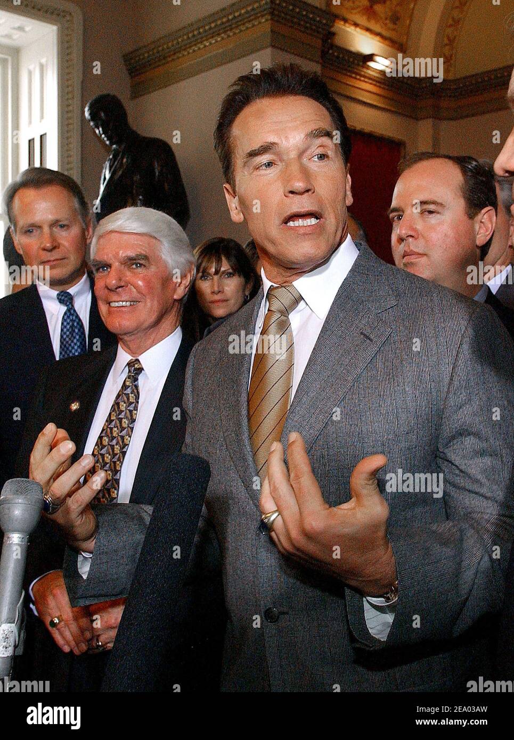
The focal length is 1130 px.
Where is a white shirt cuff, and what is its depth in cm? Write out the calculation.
Location: (379, 616)
Opposite edges: (377, 597), (382, 641)
Span in the image = √((382 − 377)² + (641 − 597)²) = 44 px
Real span ≈ 5.5 cm
Distance from the camera = focal length × real span / span in the image = 1130 × 5.5 / 44 = 141.2 cm
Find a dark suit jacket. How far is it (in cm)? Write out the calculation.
Location: (145, 483)
Opposite edges: (50, 688), (115, 347)
Span in the image = √((115 − 50)² + (688 − 347)²) = 347 px
Real span ≈ 59.2 cm
Distance from the camera = focal length × real span / span in the image = 1130 × 59.2 / 347 = 192.8 cm
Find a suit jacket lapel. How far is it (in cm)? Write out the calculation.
Location: (321, 368)
Opposite edges: (230, 455), (386, 277)
Span in the image = √((386 − 230)² + (455 − 277)²) = 237 px
Real span ≈ 32.0 cm
Distance from the camera = focal length × real span / span in the image = 1130 × 32.0 / 237 = 152.6 cm
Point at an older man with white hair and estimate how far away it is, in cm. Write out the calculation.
Location: (111, 422)
Opposite edges: (52, 689), (155, 212)
Span in the image = √((155 − 52)² + (689 − 212)²) = 488 px
Real span ≈ 86.0 cm
Distance from the camera = focal length × real span / span in the image = 1130 × 86.0 / 488 = 199.1 cm
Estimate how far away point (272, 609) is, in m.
1.499
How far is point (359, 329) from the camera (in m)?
1.526
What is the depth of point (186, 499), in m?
1.206
